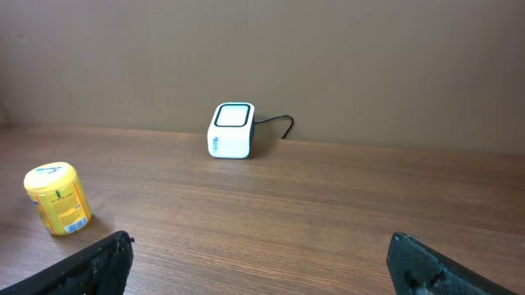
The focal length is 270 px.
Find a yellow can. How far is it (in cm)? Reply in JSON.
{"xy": [52, 181], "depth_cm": 33.7}
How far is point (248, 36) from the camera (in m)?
0.584
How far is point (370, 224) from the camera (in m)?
0.367
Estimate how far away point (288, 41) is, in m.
0.568
